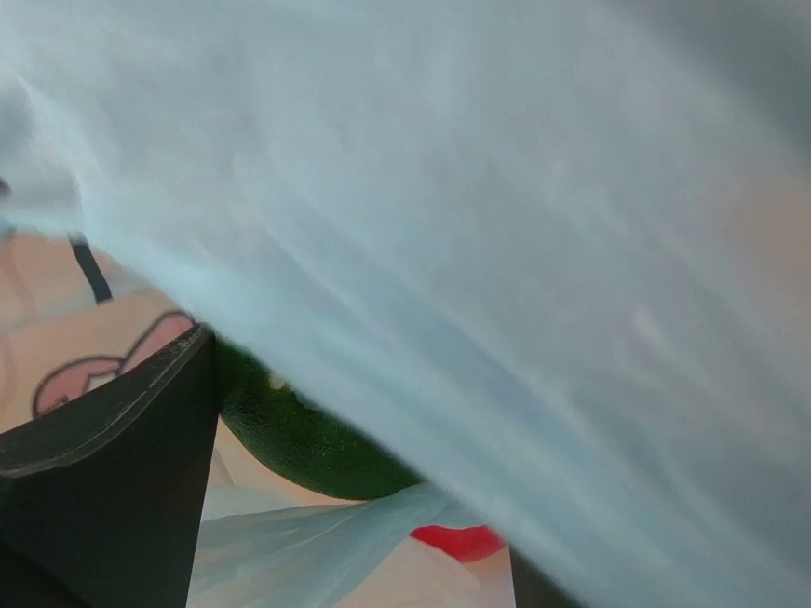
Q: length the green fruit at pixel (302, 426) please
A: 0.043 m
